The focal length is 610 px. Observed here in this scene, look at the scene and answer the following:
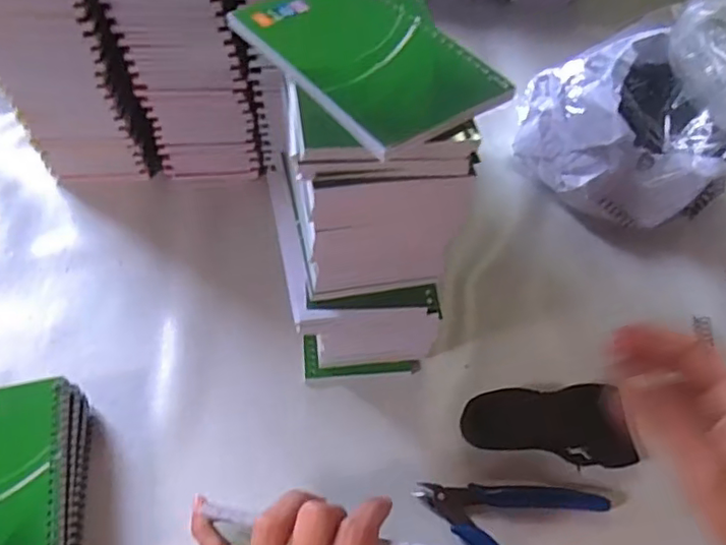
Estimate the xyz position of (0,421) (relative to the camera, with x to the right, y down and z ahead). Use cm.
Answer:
(-23.1, 9.5, 38.9)

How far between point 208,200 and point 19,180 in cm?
18.0

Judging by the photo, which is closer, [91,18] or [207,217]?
[91,18]

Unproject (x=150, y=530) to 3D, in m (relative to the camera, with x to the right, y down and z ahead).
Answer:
(-0.131, 0.160, 0.374)

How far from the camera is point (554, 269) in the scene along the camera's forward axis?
52.9 centimetres

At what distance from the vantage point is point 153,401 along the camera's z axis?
1.424 feet

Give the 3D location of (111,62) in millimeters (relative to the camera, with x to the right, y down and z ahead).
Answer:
(-195, -162, 480)

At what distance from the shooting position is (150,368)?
0.453 meters

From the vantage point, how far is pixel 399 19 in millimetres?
318

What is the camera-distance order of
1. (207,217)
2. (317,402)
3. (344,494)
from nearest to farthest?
(344,494) < (317,402) < (207,217)

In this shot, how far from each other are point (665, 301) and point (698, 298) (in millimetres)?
26

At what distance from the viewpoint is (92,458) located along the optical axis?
40.5 cm

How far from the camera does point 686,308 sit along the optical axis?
495mm

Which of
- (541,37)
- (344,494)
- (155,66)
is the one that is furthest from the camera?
(541,37)

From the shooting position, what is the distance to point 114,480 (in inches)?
15.77

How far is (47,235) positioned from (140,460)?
0.782ft

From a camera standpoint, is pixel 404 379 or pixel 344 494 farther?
pixel 404 379

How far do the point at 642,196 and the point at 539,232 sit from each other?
9.0 centimetres

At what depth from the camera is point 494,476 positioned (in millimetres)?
404

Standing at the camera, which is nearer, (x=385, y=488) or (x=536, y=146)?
(x=385, y=488)

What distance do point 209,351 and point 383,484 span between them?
16.7 centimetres

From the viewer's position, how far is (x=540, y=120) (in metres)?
0.559

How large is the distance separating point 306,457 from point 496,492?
0.130 metres
